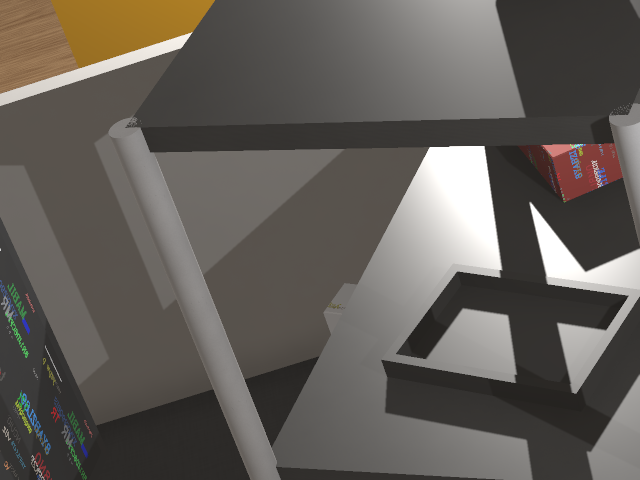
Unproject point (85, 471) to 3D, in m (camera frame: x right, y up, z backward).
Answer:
(-0.185, -0.183, -1.652)

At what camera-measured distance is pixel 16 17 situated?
15.343ft

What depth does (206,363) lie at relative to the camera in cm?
126.4

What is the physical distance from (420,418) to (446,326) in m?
0.085

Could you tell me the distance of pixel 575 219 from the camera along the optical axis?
1437 millimetres

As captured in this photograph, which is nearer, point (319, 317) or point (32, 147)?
point (32, 147)

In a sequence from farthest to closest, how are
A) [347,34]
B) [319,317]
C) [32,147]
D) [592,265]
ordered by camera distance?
1. [319,317]
2. [32,147]
3. [592,265]
4. [347,34]

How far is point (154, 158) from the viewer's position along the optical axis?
1.185m

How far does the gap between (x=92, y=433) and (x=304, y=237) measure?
10.23 inches

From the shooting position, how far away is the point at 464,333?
136.7cm

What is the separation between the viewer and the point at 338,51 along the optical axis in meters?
1.176

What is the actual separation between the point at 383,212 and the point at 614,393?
0.532 m

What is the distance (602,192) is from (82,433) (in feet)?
1.542

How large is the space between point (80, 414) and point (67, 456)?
40 mm

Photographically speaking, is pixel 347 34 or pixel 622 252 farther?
pixel 622 252

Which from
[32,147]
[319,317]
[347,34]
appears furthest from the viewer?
[319,317]

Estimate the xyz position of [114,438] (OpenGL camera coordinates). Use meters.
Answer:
(-0.182, -0.175, -1.851)

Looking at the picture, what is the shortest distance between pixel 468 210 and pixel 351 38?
32.3 cm

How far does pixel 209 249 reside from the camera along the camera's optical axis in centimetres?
178.5

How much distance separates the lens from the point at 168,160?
1.731 metres

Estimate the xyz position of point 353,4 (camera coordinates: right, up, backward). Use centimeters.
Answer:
(1.9, 13.7, -121.5)

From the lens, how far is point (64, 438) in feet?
5.329
